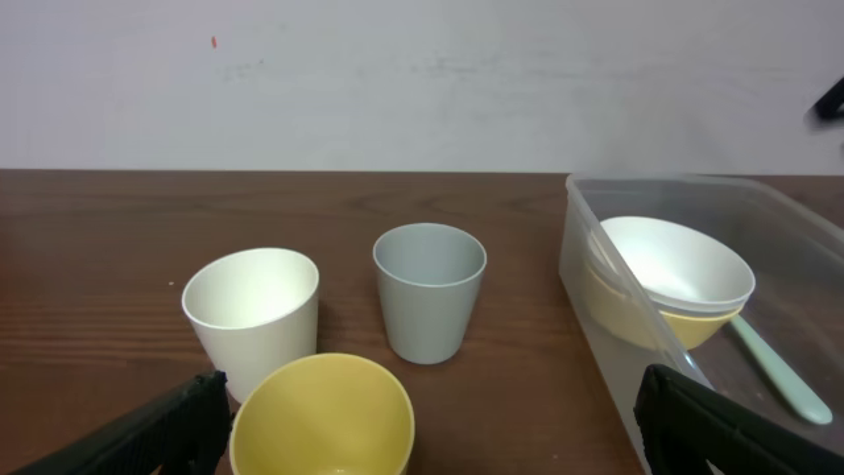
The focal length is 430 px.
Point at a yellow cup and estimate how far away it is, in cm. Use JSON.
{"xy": [323, 421], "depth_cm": 22.7}
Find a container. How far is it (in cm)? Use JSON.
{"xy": [786, 242], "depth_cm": 33.4}
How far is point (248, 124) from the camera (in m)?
0.554
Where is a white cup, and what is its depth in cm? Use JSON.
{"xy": [429, 256], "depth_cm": 32.8}
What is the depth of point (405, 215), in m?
0.501
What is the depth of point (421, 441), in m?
0.263
